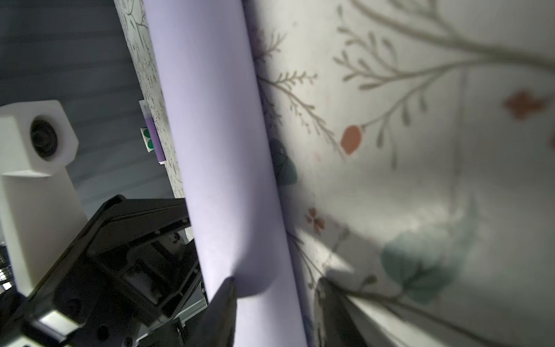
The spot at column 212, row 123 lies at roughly 8 cm from the camera.
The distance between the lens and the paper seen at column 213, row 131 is 8 cm.
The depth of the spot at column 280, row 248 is 10 cm.
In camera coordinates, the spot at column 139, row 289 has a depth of 13 cm.
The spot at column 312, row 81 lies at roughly 6 cm from the camera.
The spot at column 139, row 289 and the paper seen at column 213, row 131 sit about 10 cm from each other.
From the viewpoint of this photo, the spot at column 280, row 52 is 7 cm away.
